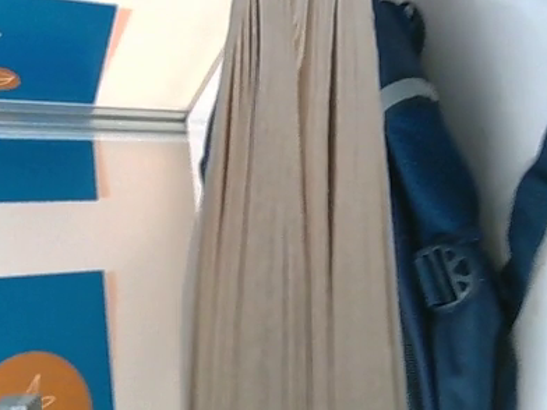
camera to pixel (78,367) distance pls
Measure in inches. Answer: roughly 29.4in
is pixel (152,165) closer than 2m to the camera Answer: yes
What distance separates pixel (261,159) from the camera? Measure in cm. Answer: roughly 6.6cm
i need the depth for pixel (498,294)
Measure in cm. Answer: roughly 26.5cm
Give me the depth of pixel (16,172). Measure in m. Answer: roughly 0.794m
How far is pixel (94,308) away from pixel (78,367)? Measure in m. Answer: roughly 0.083m
